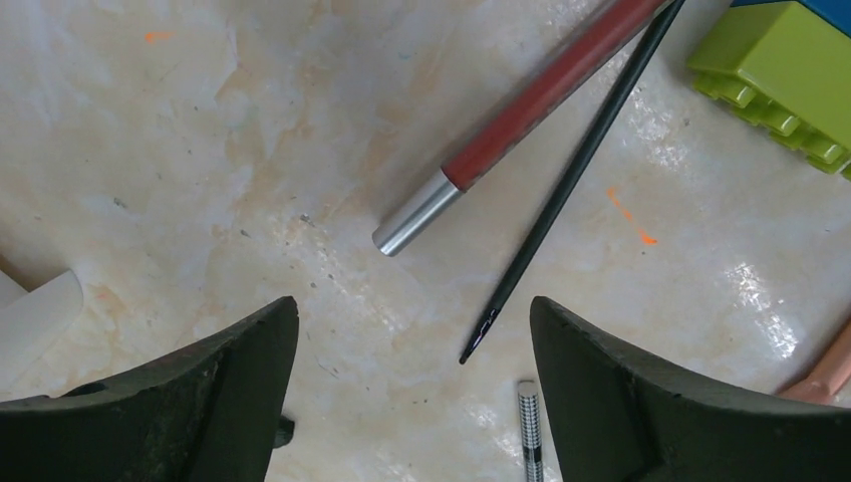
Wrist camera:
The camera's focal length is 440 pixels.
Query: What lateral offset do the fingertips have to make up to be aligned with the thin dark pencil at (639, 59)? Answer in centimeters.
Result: Right: 7.3 cm
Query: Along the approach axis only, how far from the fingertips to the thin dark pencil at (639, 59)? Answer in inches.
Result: 2.1 in
